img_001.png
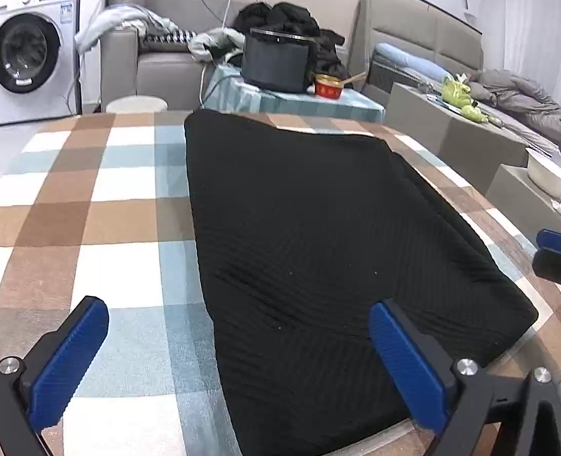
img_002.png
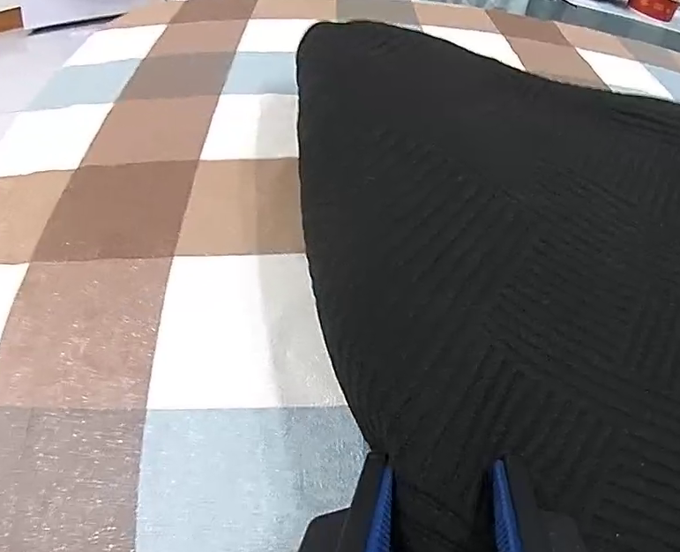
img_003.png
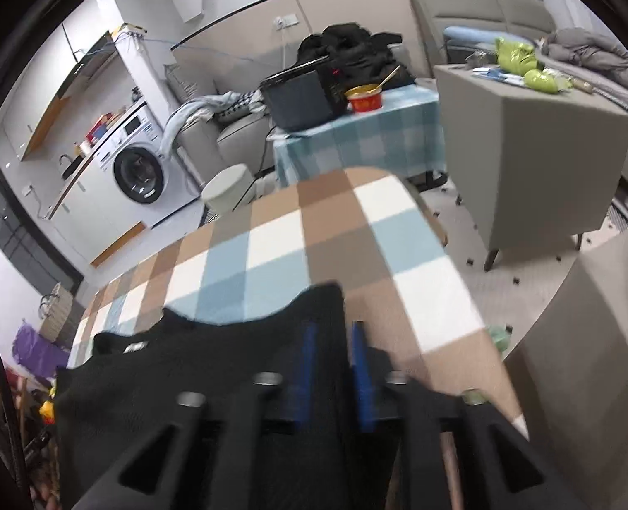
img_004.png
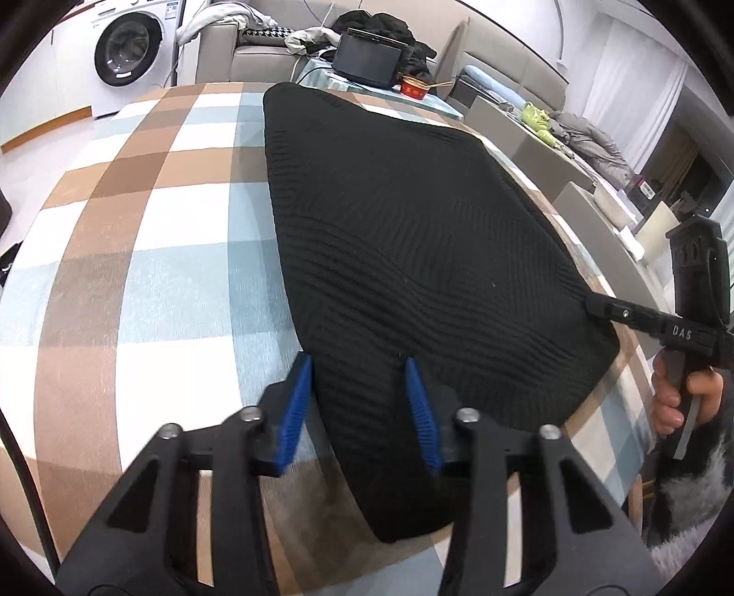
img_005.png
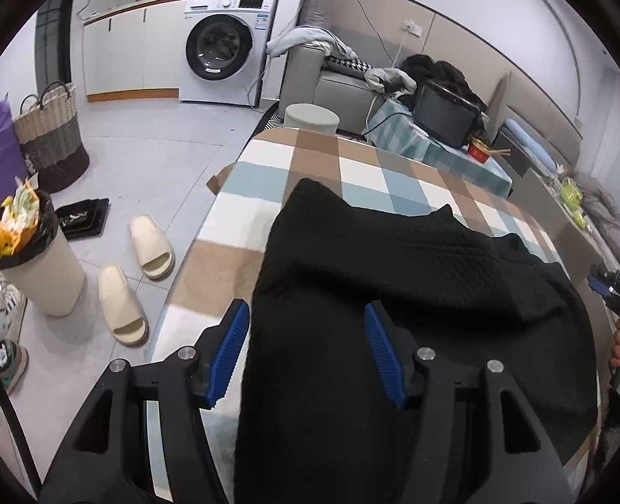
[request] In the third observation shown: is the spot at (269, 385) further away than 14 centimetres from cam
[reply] no
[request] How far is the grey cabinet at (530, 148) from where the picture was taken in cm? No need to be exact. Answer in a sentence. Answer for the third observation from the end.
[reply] The grey cabinet at (530, 148) has a depth from the camera of 32 centimetres.
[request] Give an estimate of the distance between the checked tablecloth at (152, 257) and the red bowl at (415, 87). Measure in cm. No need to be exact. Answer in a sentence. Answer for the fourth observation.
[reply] Measured in 3D, the distance from the checked tablecloth at (152, 257) to the red bowl at (415, 87) is 122 centimetres.
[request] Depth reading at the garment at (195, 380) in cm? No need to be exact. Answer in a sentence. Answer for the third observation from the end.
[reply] Seen from the camera, the garment at (195, 380) lies at a depth of 18 centimetres.
